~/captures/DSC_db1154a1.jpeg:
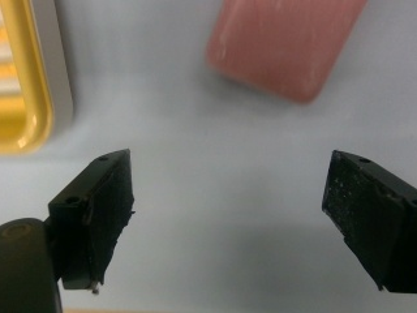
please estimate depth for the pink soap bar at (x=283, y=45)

11.5 centimetres

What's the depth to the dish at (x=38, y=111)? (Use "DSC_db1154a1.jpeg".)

12.4 centimetres

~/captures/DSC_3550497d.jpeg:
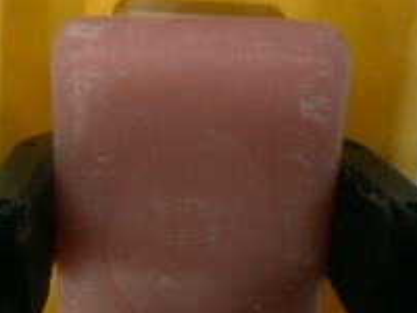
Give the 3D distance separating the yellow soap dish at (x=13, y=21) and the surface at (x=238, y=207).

6.3 centimetres

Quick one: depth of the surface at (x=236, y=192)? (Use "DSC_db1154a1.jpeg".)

16.9 centimetres

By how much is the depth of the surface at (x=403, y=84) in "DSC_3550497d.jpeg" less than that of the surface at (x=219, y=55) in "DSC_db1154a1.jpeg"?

2.2 centimetres

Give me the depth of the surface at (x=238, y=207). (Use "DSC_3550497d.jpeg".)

7.2 centimetres

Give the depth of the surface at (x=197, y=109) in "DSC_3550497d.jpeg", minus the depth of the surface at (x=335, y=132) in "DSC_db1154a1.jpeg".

-8.5 centimetres

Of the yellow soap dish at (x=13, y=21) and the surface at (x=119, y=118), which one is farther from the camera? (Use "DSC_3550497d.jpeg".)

the yellow soap dish at (x=13, y=21)

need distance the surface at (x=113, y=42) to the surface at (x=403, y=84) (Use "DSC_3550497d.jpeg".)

6.2 centimetres

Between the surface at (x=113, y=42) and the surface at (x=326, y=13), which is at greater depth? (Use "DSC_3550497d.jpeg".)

the surface at (x=326, y=13)

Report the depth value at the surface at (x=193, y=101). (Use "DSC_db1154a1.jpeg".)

15.4 centimetres

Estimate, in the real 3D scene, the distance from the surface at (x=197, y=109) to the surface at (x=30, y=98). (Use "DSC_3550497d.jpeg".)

4.7 centimetres

